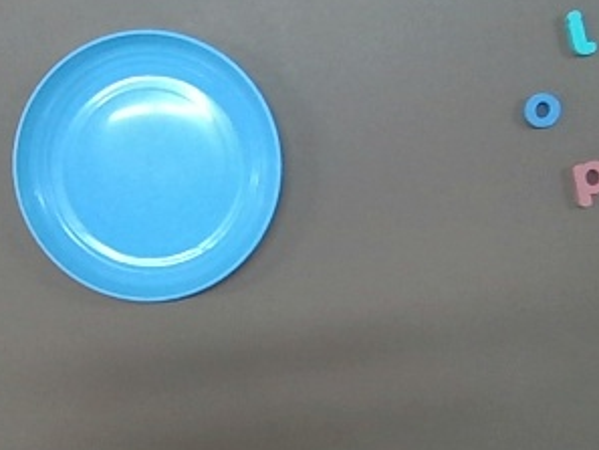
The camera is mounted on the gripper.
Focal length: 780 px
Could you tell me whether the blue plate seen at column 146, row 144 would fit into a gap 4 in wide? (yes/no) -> No
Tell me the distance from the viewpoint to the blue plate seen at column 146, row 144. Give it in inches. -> Roughly 23.0 in from the viewpoint.
